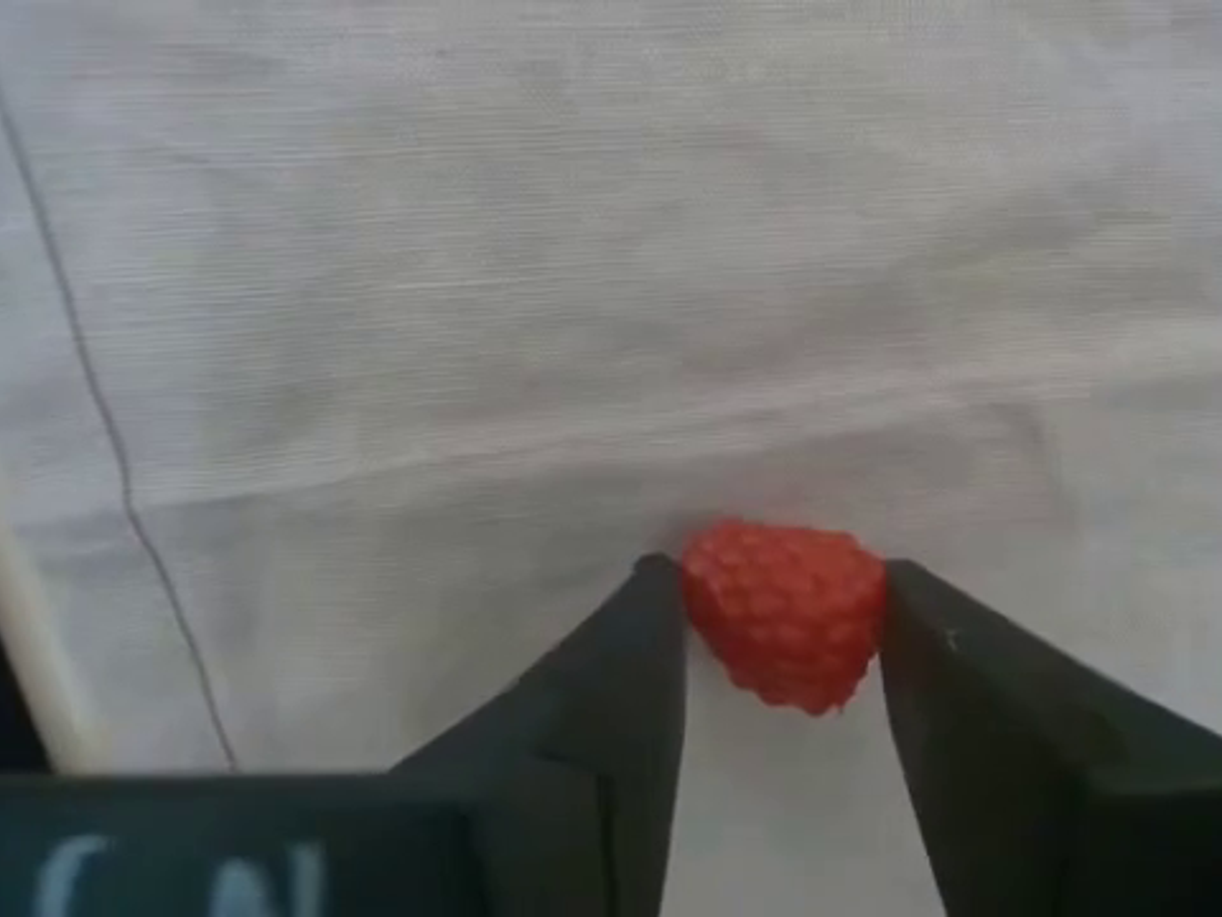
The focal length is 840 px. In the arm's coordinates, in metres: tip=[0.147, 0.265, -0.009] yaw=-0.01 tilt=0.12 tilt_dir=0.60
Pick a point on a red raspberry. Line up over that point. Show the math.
Red raspberry: pixel (787, 607)
Spot straight below the gripper: (801, 600)
Error right in the image ≈ -0.004 m
Error up in the image ≈ 0.006 m
Image right, in the arm's axes = (cos(yaw), sin(yaw)) = (cos(-0.01), sin(-0.01)) = (1.000, -0.010)
Image up, in the arm's axes = (-sin(yaw), cos(yaw)) = (0.010, 1.000)
Move = error right · image right + error up · image up = -0.004 · (1.000, -0.010) + 0.006 · (0.010, 1.000) = (-0.004, 0.006) m
Target = tip + move = (0.147, 0.265) + (-0.004, 0.006) = (0.143, 0.271) m
Distance to move = √((-0.004)² + 0.006²) = 0.007 m
Lined up before the move (within 0.02 m)? 0.007 < 0.02, so yes
